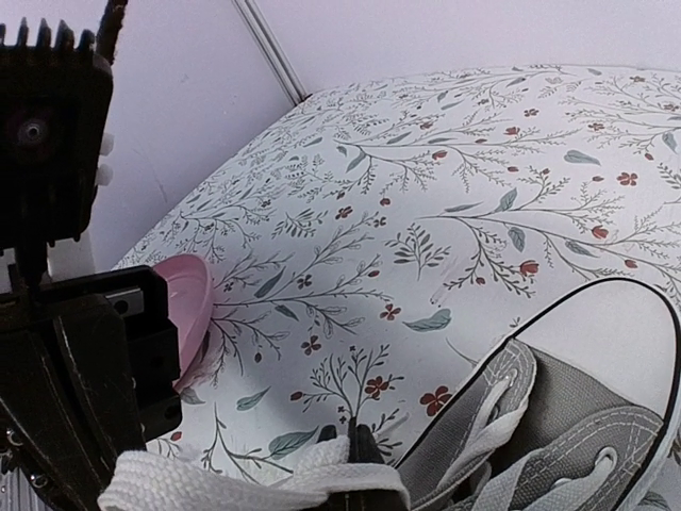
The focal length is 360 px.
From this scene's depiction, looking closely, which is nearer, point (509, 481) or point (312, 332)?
point (509, 481)

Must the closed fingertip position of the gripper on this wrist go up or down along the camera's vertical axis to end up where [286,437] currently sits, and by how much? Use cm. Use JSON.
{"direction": "down", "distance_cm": 5.0}

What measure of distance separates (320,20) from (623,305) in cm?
64.9

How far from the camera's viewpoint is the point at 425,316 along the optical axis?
0.203 m

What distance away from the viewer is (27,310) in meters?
0.078

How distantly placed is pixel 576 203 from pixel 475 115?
0.183m

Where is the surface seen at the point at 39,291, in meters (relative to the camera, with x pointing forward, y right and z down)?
(0.090, -0.099, 0.012)

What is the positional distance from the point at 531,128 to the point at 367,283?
0.212 meters

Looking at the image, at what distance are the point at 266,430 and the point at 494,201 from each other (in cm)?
21.5

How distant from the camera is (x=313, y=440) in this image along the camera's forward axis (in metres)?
0.176

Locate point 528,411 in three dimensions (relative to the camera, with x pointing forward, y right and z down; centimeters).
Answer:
(10.1, 6.1, 5.2)

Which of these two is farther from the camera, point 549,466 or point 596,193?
point 596,193

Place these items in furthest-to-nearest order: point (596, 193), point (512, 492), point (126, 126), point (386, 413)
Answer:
point (126, 126)
point (596, 193)
point (386, 413)
point (512, 492)

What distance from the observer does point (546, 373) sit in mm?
106

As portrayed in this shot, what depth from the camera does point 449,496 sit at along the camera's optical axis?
9.5cm

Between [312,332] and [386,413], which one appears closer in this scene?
[386,413]

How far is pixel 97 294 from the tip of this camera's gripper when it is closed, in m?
0.090

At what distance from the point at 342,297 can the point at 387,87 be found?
0.419m

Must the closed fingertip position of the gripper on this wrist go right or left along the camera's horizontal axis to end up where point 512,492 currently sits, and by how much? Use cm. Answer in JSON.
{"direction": "right", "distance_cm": 4.6}

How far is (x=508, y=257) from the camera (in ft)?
0.674

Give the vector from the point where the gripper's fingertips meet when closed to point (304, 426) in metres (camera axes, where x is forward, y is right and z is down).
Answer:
(0.091, -0.022, 0.043)

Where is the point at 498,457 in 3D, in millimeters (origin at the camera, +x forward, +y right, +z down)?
(97, 50, 66)

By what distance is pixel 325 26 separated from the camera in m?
0.570

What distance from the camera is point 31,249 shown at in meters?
0.076

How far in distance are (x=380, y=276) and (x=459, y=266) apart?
0.054 metres

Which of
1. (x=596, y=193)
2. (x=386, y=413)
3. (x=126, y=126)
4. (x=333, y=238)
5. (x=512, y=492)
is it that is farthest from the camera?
(x=126, y=126)

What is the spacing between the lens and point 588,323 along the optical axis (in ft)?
0.373
